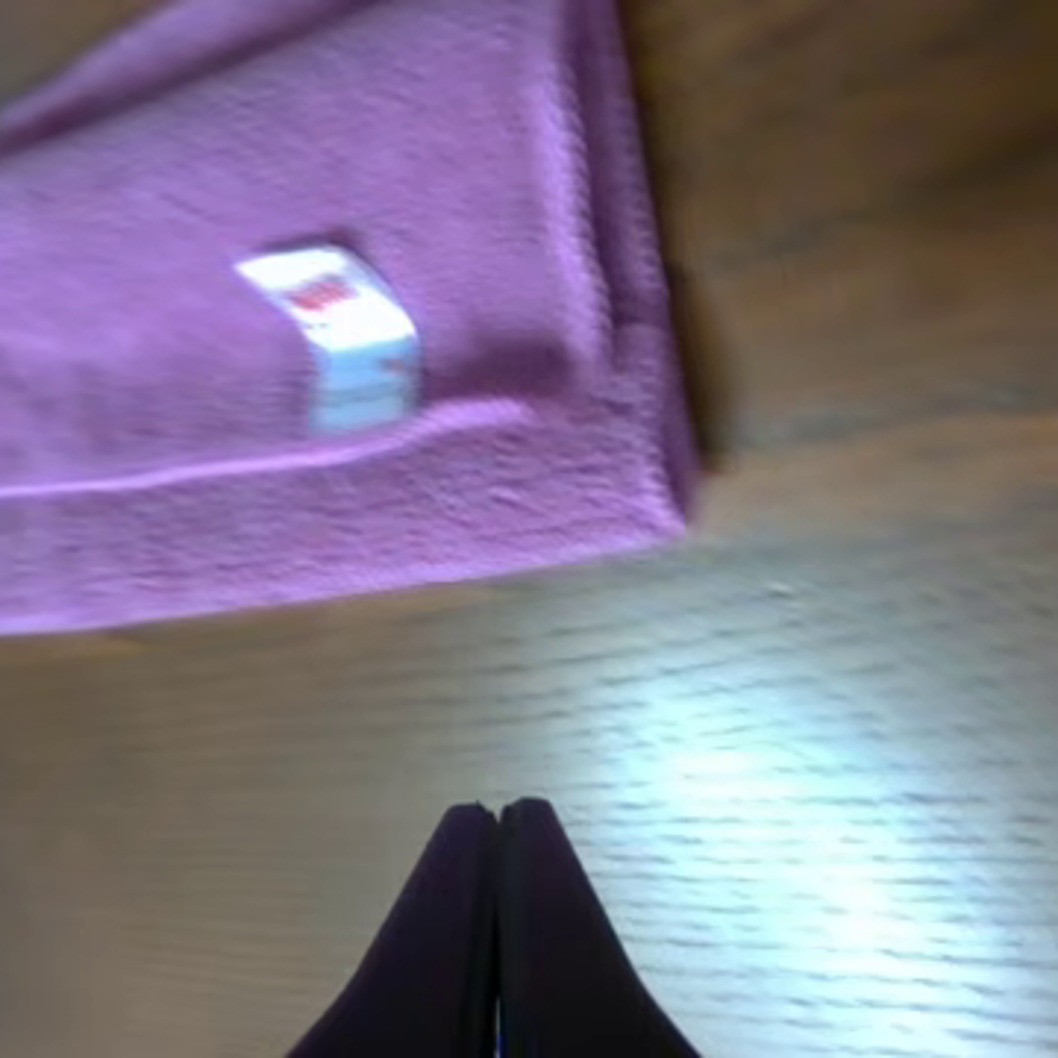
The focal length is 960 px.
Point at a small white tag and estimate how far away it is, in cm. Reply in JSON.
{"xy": [315, 280], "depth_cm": 16.7}
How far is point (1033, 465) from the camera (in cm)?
13.7
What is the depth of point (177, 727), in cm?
24.2
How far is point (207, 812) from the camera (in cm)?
24.6
